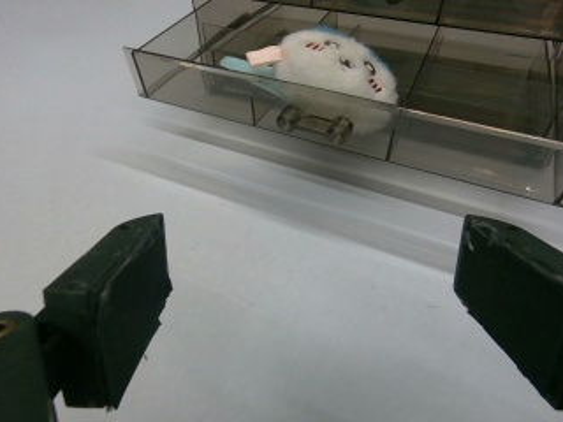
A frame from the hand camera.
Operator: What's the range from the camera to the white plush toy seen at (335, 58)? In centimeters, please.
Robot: Around 17.8cm.
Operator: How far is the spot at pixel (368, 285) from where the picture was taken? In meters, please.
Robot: Roughly 0.170m.
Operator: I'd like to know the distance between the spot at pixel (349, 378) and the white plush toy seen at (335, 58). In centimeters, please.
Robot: 13.8cm or so.
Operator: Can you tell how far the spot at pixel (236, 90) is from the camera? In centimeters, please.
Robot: Depth: 19.1cm.
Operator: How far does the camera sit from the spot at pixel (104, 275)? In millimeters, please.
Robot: Roughly 67mm.
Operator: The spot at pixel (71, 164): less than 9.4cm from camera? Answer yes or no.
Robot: no
